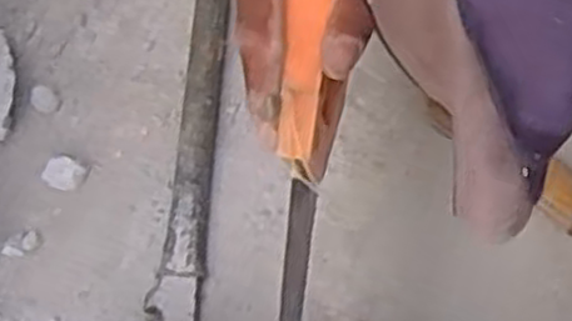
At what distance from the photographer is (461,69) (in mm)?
278

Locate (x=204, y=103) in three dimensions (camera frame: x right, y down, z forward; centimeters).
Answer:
(-5.1, -3.7, 59.0)

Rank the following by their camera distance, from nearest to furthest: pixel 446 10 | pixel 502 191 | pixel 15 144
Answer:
pixel 446 10 < pixel 502 191 < pixel 15 144

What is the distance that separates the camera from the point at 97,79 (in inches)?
24.97

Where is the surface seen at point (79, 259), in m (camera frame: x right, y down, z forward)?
(-0.123, 0.059, 0.570)

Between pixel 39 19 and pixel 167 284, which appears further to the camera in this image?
pixel 39 19

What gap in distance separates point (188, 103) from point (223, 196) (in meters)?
0.064

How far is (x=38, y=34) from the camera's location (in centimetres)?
65.1

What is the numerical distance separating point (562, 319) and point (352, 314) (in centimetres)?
11.9

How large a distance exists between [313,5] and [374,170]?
199 mm

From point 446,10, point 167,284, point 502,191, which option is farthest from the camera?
point 167,284

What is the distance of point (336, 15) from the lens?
38.3 cm

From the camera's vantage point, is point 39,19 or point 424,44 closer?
point 424,44

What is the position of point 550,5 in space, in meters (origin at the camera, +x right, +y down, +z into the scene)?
(0.073, -0.043, 0.250)

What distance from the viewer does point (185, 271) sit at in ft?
1.781

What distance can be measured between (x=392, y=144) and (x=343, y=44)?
0.201 meters

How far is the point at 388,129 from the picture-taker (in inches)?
23.01

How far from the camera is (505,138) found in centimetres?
29.7

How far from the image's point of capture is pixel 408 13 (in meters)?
0.282

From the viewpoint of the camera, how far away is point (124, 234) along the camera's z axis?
0.575 meters

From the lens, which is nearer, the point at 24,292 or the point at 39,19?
the point at 24,292

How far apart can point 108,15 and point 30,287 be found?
20.2 centimetres

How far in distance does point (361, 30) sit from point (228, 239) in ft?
0.715
